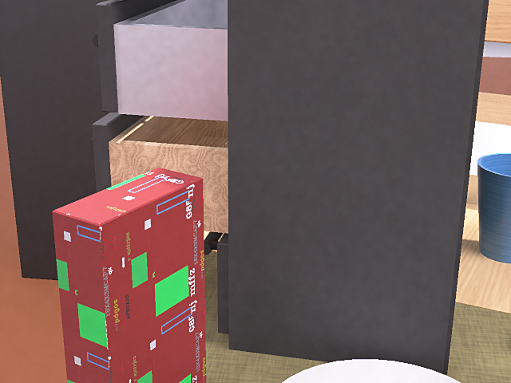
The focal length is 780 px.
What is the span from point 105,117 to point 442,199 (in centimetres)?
26.4

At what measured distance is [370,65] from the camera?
0.525 metres

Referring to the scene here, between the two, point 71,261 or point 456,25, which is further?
point 456,25

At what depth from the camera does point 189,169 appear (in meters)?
0.593

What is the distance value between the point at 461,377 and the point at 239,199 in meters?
0.217

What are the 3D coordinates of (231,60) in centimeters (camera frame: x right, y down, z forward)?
(-1.6, -9.2, 54.4)

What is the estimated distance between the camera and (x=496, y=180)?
0.751 meters

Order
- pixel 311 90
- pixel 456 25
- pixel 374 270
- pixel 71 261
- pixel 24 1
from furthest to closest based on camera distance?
1. pixel 24 1
2. pixel 374 270
3. pixel 311 90
4. pixel 456 25
5. pixel 71 261

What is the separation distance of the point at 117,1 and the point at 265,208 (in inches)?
7.35

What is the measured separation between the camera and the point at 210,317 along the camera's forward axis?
0.677 metres

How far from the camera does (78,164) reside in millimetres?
1965

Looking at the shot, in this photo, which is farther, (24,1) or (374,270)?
(24,1)

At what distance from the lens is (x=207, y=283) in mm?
736

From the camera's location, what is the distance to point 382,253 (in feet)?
1.870

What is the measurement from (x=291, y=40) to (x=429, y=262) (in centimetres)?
18.7

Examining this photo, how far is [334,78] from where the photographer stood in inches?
21.00

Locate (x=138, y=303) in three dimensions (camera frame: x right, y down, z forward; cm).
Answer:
(-7.0, 6.7, 46.8)

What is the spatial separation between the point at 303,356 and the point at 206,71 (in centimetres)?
23.4

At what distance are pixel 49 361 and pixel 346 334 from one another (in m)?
1.274

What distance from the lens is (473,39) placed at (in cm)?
50.5

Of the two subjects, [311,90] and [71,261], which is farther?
[311,90]

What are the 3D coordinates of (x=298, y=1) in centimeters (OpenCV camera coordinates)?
(2.9, -12.7, 52.1)

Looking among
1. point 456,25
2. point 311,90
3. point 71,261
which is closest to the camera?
point 71,261
